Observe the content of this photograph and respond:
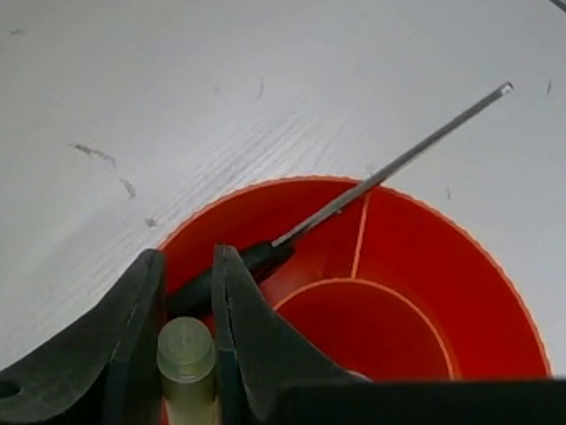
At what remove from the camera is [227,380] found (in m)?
0.079

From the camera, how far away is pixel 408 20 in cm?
39.2

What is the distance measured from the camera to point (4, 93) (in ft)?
1.130

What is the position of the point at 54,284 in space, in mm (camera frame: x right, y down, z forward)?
(-111, 35, 315)

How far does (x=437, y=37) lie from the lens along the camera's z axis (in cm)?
39.1

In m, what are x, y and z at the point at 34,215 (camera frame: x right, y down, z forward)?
(-0.125, 0.002, 0.324)

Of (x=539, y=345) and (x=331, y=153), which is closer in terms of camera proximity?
(x=539, y=345)

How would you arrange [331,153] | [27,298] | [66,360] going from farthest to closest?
[331,153] → [27,298] → [66,360]

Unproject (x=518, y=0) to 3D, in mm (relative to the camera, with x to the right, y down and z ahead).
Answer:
(140, -127, 406)

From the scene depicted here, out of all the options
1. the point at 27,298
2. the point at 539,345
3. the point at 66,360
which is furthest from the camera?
the point at 27,298

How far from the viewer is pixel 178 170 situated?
1.123 ft

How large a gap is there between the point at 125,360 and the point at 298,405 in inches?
2.22

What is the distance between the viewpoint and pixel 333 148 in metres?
0.358

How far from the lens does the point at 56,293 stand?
0.313 meters

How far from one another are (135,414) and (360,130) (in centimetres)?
28.9

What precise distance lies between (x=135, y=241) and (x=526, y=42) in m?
0.252

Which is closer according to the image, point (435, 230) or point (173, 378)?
point (173, 378)

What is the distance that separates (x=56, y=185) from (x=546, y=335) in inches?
10.00

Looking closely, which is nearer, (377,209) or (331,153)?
(377,209)

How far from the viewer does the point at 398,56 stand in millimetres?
383

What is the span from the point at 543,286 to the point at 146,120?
0.720ft

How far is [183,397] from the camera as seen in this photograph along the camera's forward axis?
117 mm

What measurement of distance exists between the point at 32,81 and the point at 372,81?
188 mm
